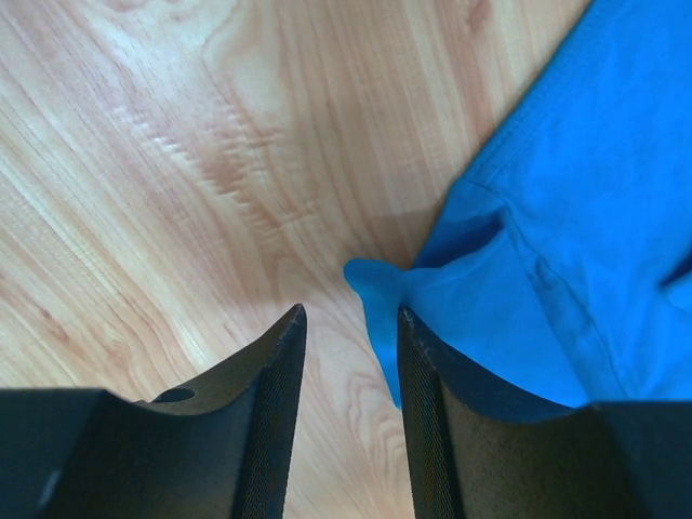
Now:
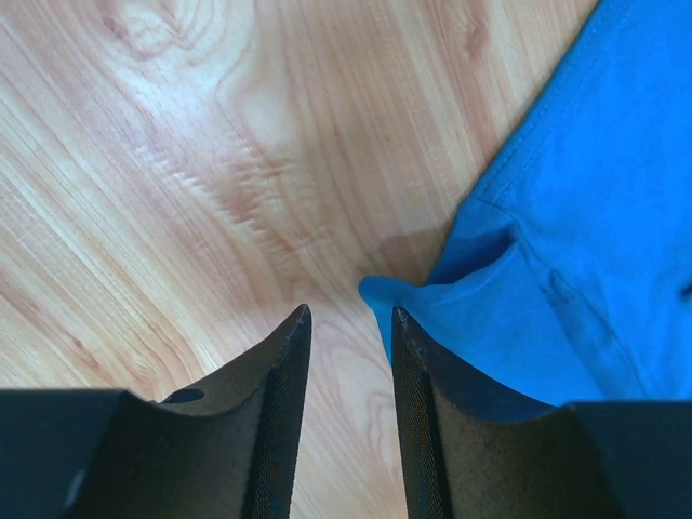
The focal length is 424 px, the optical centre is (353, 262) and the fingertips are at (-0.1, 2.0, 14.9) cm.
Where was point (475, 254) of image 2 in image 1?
[464, 238]
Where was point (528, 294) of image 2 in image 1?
[514, 280]
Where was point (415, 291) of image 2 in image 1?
[403, 274]
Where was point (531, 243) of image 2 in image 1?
[521, 229]
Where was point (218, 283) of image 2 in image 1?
[199, 256]
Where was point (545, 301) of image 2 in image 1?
[530, 287]
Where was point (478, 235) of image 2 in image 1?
[468, 218]
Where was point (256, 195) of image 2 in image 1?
[242, 165]
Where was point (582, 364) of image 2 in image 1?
[561, 351]
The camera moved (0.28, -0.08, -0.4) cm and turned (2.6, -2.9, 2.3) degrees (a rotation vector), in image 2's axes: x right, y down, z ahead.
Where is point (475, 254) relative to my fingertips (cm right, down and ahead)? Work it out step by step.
In image 1: (464, 238)
Lens distortion: small
Without the rotation = (464, 238) rotated by (-2.6, 2.9, -2.3) degrees = (486, 252)
Shift in x = 486 − 475 = 11 px
Pixels from centre = 486 − 353 = 133 px
Depth = (focal length × move right − pixels from centre × move ahead) ÷ shift = (424 × 0.28 − 133 × (-0.4)) ÷ 11 = (118.72 − (-53.2)) ÷ 11 = 171.92 ÷ 11 = 15.6 cm
Right of the camera = (x − centre x) × depth ÷ focal length = (475 − 353) × 15.6 ÷ 424 = 4.5 cm
Down from the camera = (y − centre y) × depth ÷ focal length = (254 − 262) × 15.6 ÷ 424 = -0.3 cm
From the fingertips = (right, down, depth) − fingertips = (4.5, -0.3, 15.6) − (-0.1, 2.0, 14.9) = (4.6, -2.3, 0.7) cm
If I closed now, would that point be between the fingertips? no
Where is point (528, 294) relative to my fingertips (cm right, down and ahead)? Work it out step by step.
In image 1: (514, 280)
Lens distortion: small
Without the rotation = (514, 280) rotated by (-2.6, 2.9, -2.3) degrees = (541, 293)
Shift in x = 541 − 528 = 13 px
Pixels from centre = 541 − 353 = 188 px
Depth = (focal length × move right − pixels from centre × move ahead) ÷ shift = (424 × 0.28 − 188 × (-0.4)) ÷ 13 = (118.72 − (-75.2)) ÷ 13 = 193.92 ÷ 13 = 14.9 cm
Right of the camera = (x − centre x) × depth ÷ focal length = (528 − 353) × 14.9 ÷ 424 = 6.1 cm
Down from the camera = (y − centre y) × depth ÷ focal length = (294 − 262) × 14.9 ÷ 424 = 1.1 cm
From the fingertips = (right, down, depth) − fingertips = (6.1, 1.1, 14.9) − (-0.1, 2.0, 14.9) = (6.2, -0.9, 0.0) cm
If I closed now, would that point be between the fingertips? no
